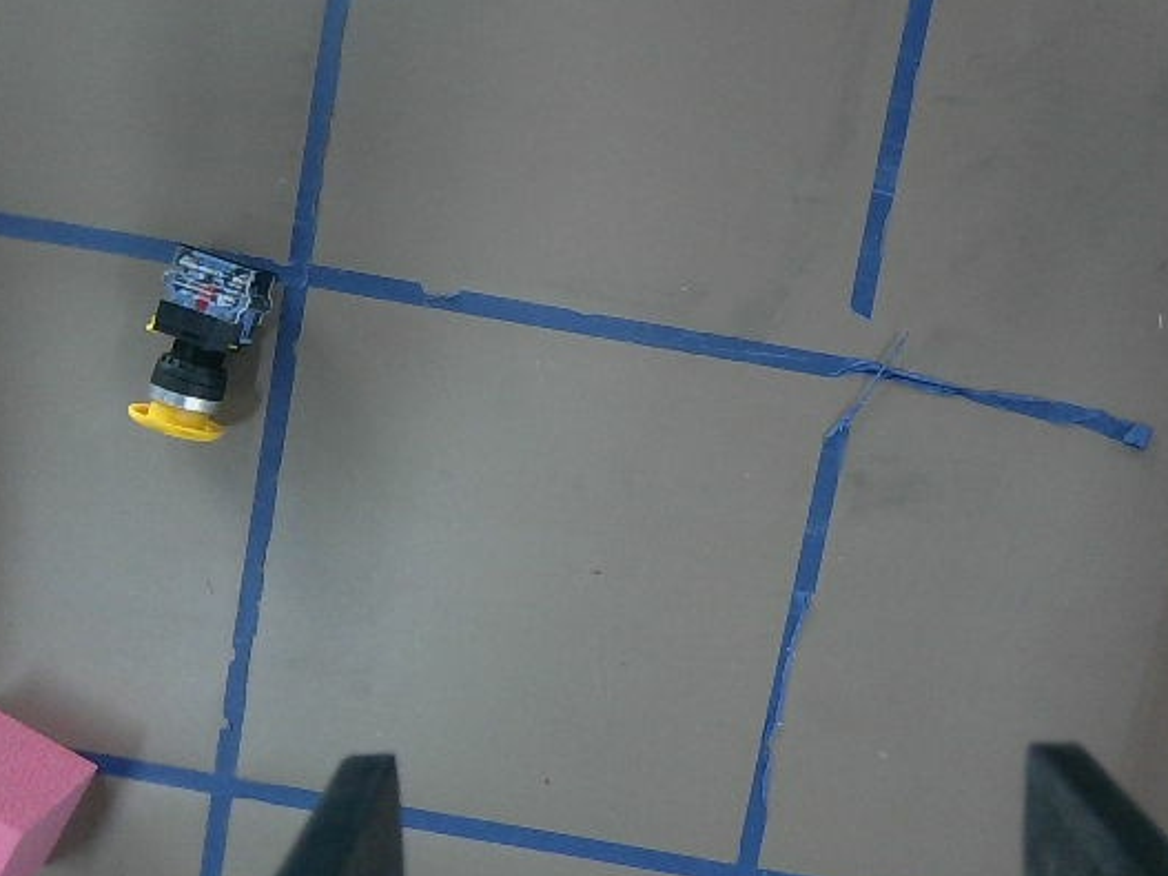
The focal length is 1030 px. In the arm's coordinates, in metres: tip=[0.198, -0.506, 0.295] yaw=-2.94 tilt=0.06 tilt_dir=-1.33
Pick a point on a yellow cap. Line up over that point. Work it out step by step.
Yellow cap: pixel (154, 415)
Where the gripper would land: (665, 508)
Offset right in the picture ≈ -0.208 m
Offset up in the picture ≈ 0.048 m
Picture right, in the arm's axes = (cos(yaw), sin(yaw)) = (cos(-2.94), sin(-2.94)) = (-0.980, -0.200)
Picture up, in the arm's axes = (-sin(yaw), cos(yaw)) = (0.200, -0.980)
Move = offset right × picture right + offset up × picture up = -0.208 × (-0.980, -0.200) + 0.048 × (0.200, -0.980) = (0.213, -0.005) m
Goal = tip + move = (0.198, -0.506) + (0.213, -0.005) = (0.411, -0.511) m
Length of the move = √(0.213² + (-0.005)²) = 0.213 m
Already lined up (within 0.02 m)? 0.213 ≥ 0.02, so no
